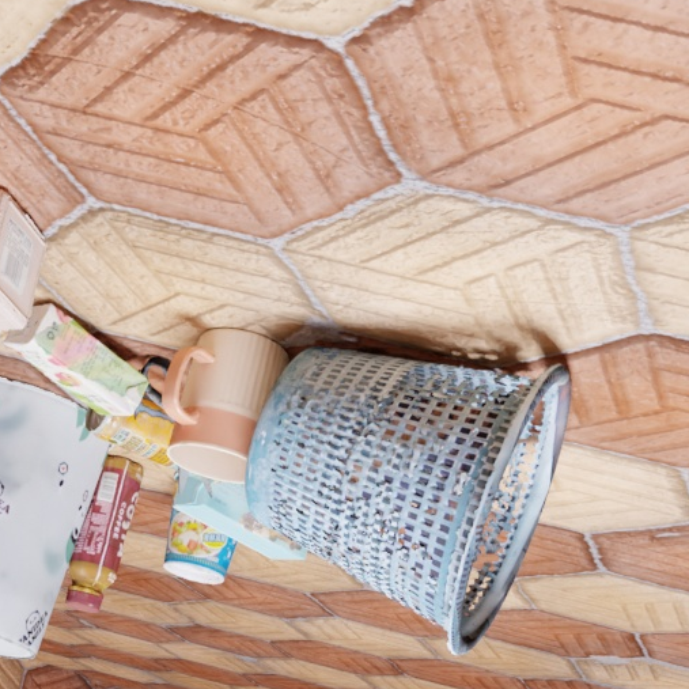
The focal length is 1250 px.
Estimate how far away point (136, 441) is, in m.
1.182
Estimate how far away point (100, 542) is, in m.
1.385
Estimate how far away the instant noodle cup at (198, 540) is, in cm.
141.2
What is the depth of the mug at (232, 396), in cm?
101.7
